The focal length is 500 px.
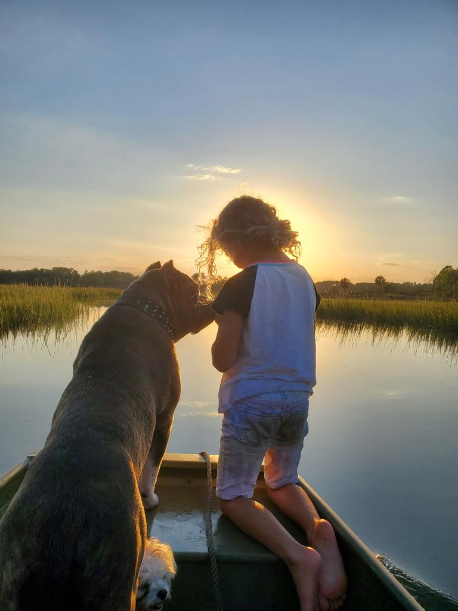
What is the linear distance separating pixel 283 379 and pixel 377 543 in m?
1.72

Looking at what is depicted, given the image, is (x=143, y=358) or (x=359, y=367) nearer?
(x=143, y=358)

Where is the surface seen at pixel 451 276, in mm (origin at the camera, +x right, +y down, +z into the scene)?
(29920, -3896, 67688)

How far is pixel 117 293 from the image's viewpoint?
2856cm

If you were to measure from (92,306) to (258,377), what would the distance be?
1996 cm

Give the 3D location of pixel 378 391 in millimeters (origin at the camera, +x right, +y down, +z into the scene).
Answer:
(2532, 1455, 8484)

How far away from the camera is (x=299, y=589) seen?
2438 mm

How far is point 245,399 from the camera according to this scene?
2.83 meters

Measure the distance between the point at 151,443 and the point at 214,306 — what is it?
0.88m

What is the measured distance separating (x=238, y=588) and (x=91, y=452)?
1.42 metres

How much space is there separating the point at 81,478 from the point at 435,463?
458cm

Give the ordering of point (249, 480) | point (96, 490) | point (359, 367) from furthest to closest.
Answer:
point (359, 367)
point (249, 480)
point (96, 490)

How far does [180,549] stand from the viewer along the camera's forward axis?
8.56 ft

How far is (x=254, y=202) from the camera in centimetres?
330

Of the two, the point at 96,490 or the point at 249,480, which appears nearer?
the point at 96,490

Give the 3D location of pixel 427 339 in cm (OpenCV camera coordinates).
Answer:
(622, 105, 1571)

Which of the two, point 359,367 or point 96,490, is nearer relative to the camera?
point 96,490

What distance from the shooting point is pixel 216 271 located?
11.9 ft

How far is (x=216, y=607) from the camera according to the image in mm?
2551

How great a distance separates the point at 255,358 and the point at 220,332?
254 millimetres

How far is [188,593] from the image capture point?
2566mm

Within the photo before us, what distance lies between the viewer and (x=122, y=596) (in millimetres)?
1582

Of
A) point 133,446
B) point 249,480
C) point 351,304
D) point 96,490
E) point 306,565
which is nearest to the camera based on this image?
point 96,490
